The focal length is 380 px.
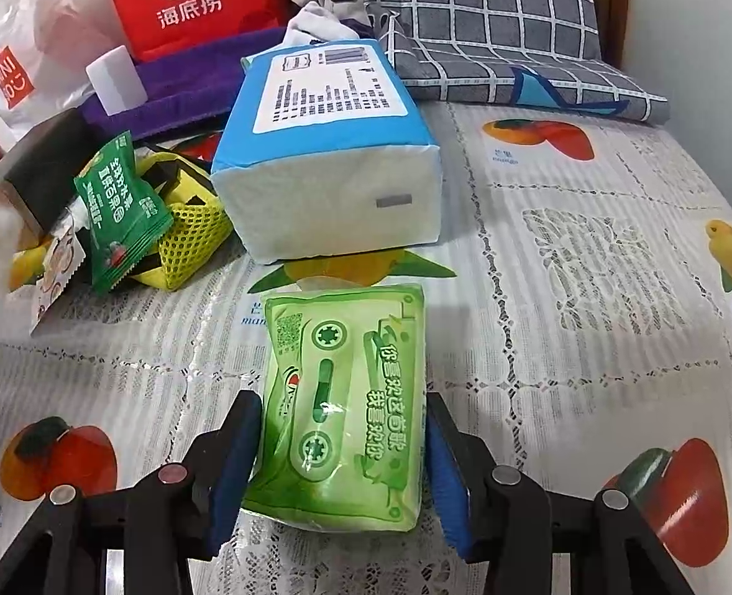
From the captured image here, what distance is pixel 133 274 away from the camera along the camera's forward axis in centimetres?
16.4

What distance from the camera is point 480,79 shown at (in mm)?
247

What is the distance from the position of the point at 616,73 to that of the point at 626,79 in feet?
0.055

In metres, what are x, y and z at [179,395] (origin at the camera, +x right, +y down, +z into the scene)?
(-0.073, 0.038, 0.134)

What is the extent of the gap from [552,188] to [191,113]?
10.39 inches

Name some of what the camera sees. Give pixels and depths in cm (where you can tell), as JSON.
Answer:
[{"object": "green tissue pack", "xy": [350, 403], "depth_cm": 10.0}, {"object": "green packet", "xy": [120, 211], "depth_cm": 16.9}, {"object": "yellow mesh pouch", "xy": [189, 229]}, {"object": "blue tissue pack", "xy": [332, 161], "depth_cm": 13.3}, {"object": "purple towel", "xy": [189, 74], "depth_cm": 37.9}]

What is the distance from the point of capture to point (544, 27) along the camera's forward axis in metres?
0.309

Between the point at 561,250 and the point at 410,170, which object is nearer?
the point at 410,170

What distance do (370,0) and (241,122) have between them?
27.3 centimetres

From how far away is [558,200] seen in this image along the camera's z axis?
0.190m

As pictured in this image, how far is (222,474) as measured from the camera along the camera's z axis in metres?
0.072

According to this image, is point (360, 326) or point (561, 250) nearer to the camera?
point (360, 326)

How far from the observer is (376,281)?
0.162 m

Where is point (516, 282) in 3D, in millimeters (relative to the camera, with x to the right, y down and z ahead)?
(65, -7, 157)

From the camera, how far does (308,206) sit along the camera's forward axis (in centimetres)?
14.8

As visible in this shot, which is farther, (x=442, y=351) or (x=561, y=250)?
(x=561, y=250)

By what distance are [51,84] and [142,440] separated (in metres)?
0.535

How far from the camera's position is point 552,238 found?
172mm
